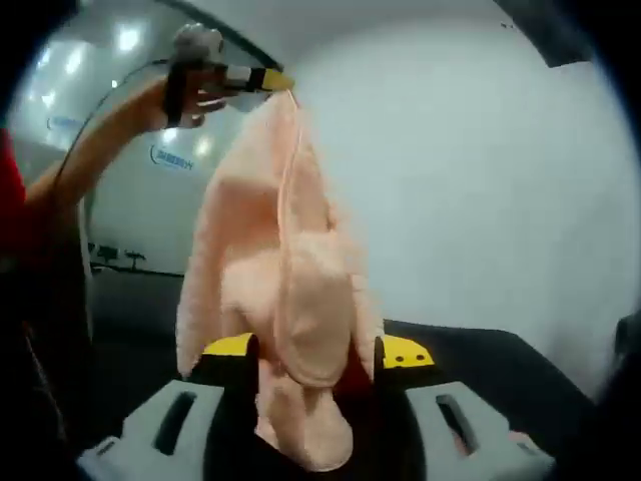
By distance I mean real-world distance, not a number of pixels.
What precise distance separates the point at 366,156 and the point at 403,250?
1.223 feet

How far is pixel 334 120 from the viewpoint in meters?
0.85

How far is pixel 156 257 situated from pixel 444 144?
1218mm

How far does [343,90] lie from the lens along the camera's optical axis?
84.8 centimetres

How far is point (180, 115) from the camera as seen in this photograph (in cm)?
21.0

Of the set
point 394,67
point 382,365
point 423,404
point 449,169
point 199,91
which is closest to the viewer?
point 423,404

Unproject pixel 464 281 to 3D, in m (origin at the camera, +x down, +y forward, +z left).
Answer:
(0.119, 0.504, -0.419)

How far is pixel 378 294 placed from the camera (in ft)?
2.13

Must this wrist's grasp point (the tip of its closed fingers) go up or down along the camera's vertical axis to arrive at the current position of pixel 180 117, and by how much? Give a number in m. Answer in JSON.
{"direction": "up", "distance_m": 0.229}

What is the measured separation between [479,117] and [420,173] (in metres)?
0.34

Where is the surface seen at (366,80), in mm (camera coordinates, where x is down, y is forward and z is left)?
(-761, 783, -219)

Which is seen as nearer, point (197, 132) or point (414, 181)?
point (414, 181)

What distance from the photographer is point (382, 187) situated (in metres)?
0.69

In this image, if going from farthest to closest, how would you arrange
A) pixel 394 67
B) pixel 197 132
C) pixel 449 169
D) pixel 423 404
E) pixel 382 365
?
pixel 197 132 > pixel 394 67 > pixel 449 169 > pixel 382 365 > pixel 423 404

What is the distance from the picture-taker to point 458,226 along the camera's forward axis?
536 mm

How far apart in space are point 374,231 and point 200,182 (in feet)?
2.70

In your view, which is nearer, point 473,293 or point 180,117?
point 180,117

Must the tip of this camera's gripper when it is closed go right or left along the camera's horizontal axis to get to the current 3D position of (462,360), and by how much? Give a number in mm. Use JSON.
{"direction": "right", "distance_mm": 243}

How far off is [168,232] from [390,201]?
36.28 inches

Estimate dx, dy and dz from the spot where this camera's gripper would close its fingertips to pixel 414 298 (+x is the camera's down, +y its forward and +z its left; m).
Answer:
(0.121, 0.455, -0.275)

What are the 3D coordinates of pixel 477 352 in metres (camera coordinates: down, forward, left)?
(0.226, 0.294, -0.317)

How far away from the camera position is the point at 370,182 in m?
0.72

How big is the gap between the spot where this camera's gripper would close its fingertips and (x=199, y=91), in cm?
31.2

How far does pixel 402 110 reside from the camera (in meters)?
0.67

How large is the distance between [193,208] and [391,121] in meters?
0.94

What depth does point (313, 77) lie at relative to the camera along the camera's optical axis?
0.98 meters

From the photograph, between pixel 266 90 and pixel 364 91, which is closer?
pixel 266 90
